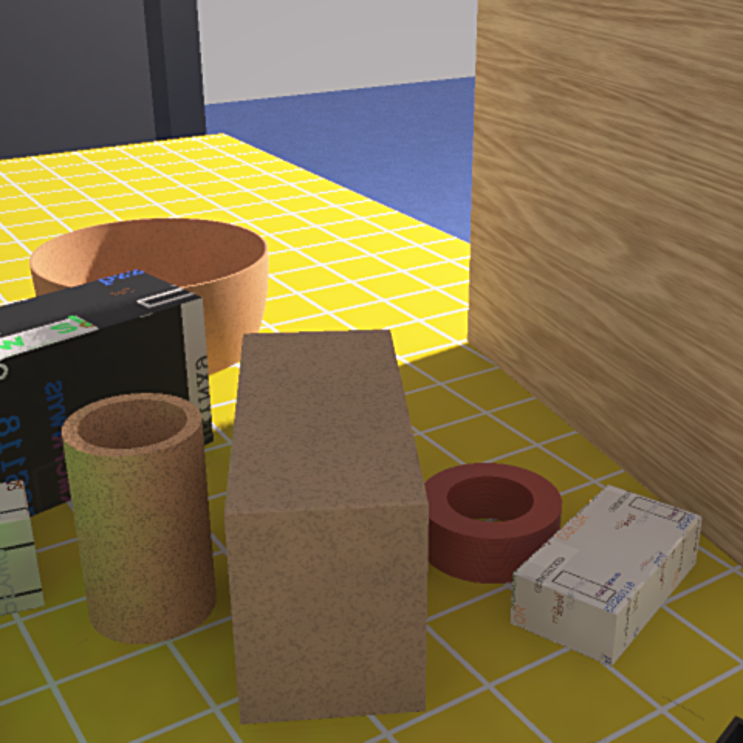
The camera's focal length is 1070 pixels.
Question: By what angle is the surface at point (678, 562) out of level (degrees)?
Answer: ~90 degrees

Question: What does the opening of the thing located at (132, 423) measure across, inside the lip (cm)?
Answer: ~3 cm

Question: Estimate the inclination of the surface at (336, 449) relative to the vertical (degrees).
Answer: ~90 degrees

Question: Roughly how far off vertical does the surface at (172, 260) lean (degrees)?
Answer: ~9 degrees

